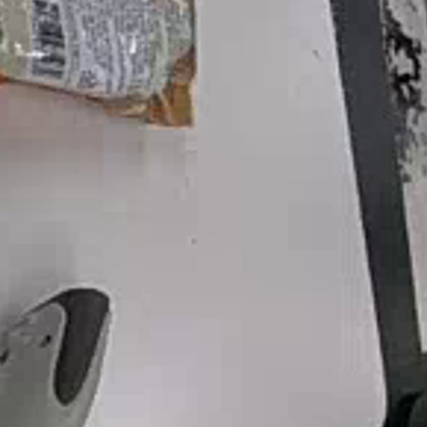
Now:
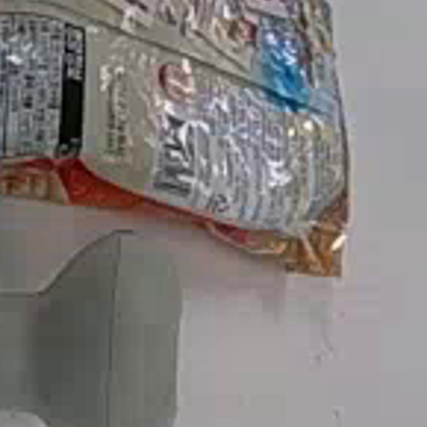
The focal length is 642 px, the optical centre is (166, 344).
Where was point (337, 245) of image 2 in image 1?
[188, 95]
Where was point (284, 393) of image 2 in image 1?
[153, 233]
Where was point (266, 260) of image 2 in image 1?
[130, 118]
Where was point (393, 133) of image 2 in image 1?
out of view
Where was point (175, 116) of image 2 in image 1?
out of view
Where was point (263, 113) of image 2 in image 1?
out of view
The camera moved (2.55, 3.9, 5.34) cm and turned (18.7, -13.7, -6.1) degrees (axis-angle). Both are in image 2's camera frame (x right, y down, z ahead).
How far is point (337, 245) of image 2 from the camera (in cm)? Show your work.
In image 1: (188, 95)
Lens distortion: small
Without the rotation = (188, 95) rotated by (-18.7, 13.7, 6.1) degrees = (355, 323)
Parallax in y = 323 - 245 = 78 px
Pixels from centre = 323 - 344 = -21 px
Depth = (focal length * move down - pixels from centre * move ahead) / parallax = (642 * 3.9 - (-21) * 5.34) / 78 = (2503.8 - (-112.14)) / 78 = 2615.94 / 78 = 33.5 cm
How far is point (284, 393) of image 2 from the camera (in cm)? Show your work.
In image 1: (153, 233)
Lens distortion: small
Without the rotation = (153, 233) rotated by (-18.7, 13.7, 6.1) degrees = (311, 453)
Parallax in y = 453 - 393 = 60 px
Pixels from centre = 453 - 344 = 109 px
Depth = (focal length * move down - pixels from centre * move ahead) / parallax = (642 * 3.9 - 109 * 5.34) / 60 = (2503.8 - 582.06) / 60 = 1921.74 / 60 = 32.0 cm
